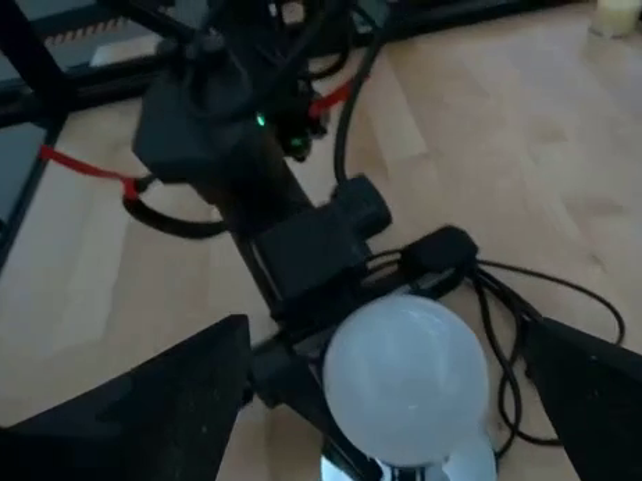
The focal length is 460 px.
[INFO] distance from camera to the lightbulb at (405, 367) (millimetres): 157
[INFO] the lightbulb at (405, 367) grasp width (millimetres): 58
